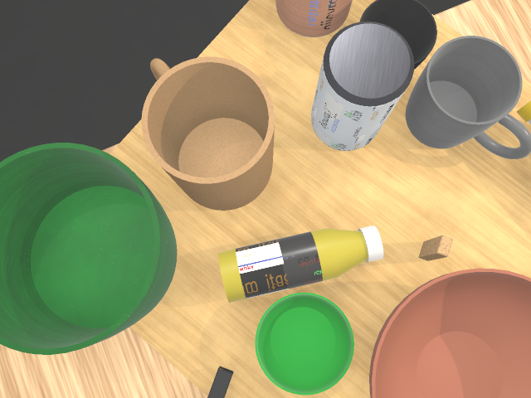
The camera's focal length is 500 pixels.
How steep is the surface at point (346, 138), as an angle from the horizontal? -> 90°
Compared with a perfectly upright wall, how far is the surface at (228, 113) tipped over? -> 1°
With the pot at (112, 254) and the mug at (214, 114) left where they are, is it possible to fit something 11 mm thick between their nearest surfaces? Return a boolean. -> true
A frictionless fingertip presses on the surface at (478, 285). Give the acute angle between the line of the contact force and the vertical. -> 56°
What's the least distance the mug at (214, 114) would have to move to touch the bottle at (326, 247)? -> 38 mm
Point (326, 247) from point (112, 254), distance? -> 194 mm
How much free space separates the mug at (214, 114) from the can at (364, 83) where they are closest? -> 43 mm
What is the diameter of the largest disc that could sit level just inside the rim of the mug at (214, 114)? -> 86 mm
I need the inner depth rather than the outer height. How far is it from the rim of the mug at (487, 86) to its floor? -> 74 mm
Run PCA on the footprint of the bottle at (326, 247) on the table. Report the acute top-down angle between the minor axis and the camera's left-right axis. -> 81°
